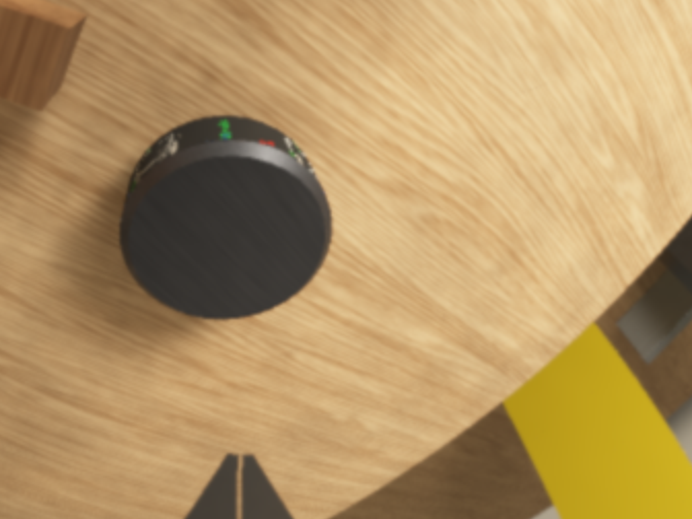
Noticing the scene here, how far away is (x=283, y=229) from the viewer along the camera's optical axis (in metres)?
0.185

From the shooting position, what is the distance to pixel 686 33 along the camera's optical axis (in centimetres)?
22.5

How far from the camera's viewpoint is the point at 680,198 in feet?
1.000

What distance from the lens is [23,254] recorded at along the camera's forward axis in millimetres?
195

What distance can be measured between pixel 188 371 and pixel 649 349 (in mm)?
2271

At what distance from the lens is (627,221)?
29.8 centimetres

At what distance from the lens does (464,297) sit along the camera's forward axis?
291mm

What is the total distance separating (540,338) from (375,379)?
130mm

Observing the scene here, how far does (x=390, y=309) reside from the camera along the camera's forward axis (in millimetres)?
280

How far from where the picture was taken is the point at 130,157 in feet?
0.606

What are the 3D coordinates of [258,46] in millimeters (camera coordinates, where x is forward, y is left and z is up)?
(174, 31, 82)

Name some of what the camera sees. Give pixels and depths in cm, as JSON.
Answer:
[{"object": "can", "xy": [225, 219], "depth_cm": 17.6}, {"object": "cube", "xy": [23, 48], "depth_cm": 12.0}]

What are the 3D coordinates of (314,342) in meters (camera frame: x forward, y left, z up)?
(0.280, 0.018, -0.048)

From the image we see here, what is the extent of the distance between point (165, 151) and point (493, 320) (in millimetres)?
234
